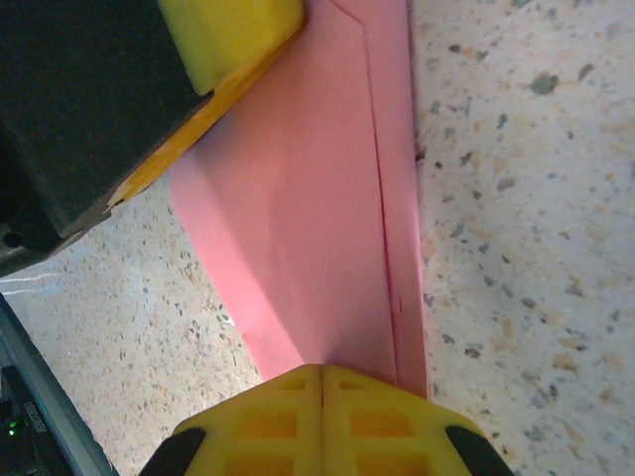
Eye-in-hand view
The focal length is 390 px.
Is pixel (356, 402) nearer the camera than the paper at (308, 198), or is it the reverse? pixel (356, 402)
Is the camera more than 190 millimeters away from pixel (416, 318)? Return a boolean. False
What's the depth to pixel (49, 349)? About 280 millimeters from the camera.
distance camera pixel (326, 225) Around 90 millimeters.
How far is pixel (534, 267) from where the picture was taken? It's about 63 millimeters away.
